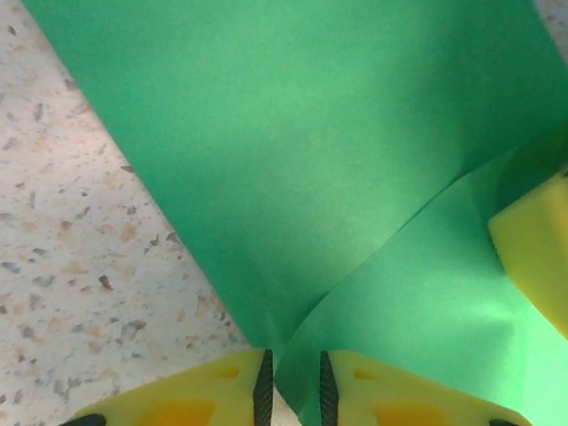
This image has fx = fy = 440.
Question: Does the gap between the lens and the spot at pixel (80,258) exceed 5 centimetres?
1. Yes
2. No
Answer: 1

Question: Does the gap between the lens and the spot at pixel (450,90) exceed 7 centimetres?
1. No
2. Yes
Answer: 2

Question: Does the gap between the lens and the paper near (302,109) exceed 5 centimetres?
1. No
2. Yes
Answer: 2

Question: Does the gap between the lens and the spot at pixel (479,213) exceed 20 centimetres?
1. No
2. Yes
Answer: 1

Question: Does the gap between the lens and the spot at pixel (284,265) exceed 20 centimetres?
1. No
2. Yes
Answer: 1

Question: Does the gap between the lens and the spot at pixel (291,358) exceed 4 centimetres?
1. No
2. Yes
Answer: 2

